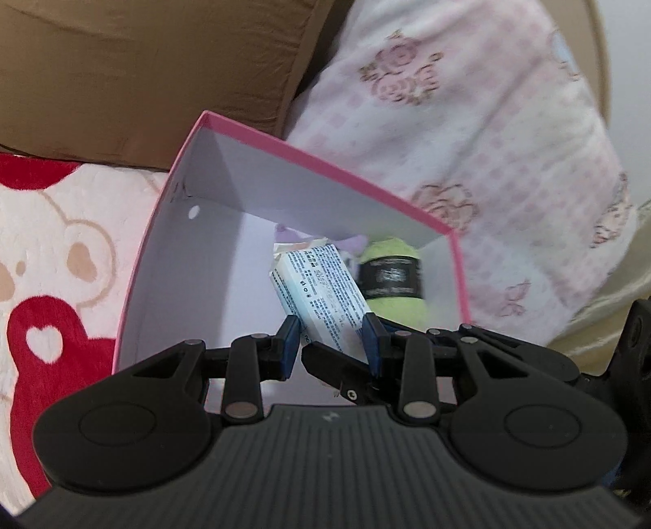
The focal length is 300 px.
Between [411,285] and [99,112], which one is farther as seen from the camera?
[411,285]

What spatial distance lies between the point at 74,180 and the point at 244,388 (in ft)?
0.94

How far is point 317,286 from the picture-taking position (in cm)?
16.0

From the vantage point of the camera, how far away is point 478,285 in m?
0.40

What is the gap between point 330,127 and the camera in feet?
0.95

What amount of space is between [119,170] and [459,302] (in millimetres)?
373

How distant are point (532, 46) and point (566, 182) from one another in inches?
7.38

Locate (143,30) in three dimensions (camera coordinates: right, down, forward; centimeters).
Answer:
(-14.9, -17.8, 16.1)

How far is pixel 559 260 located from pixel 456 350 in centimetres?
42.7

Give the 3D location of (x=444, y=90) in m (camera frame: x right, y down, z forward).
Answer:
(0.111, -0.154, 0.246)

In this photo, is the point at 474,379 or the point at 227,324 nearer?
the point at 474,379

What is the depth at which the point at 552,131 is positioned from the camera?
10.31 inches

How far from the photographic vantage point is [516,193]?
0.32 metres

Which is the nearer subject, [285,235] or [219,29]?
[219,29]

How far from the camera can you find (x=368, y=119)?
27.6 centimetres

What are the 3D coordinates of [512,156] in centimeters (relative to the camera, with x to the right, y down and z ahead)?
(21.1, -10.8, 29.1)

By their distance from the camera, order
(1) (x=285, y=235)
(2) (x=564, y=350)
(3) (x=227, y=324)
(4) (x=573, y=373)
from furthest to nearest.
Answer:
(2) (x=564, y=350) → (1) (x=285, y=235) → (3) (x=227, y=324) → (4) (x=573, y=373)

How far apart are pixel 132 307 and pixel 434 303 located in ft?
0.95

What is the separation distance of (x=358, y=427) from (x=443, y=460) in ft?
0.06

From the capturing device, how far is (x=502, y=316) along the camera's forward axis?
42.5 centimetres

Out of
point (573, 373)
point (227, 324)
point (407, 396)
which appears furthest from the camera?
point (227, 324)

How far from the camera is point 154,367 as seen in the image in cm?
7.4

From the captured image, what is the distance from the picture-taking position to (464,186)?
321 millimetres
